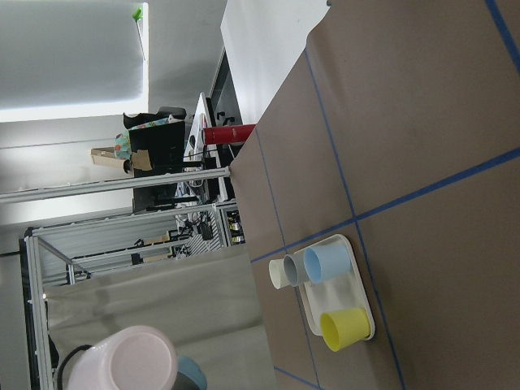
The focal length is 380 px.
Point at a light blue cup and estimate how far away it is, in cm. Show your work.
Location: (326, 262)
Edge pixels: (304, 267), (349, 256)
Span in pixels = √((349 − 304)² + (267 − 256)²) = 46 px
Physical span ≈ 9.7 cm
Distance = focal length × physical span / span in pixels = 380 × 9.7 / 46 = 80.1 cm
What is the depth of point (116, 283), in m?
1.873
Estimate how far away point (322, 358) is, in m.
0.988
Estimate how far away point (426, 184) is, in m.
0.566
